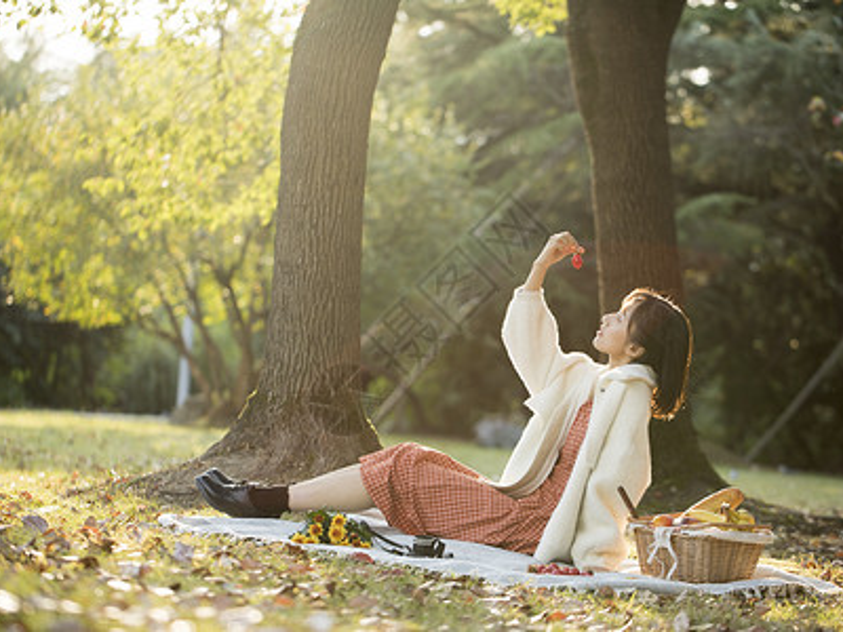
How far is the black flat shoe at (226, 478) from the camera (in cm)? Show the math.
Edges: (202, 472), (247, 482)
True size across the line of sight ≈ 22.5 cm
Size in pixels = √((247 − 202)² + (482 − 472)²) = 46 px
Focal length ≈ 1100 px
Depth = focal length × true size / size in pixels = 1100 × 22.5 / 46 = 538.0 cm
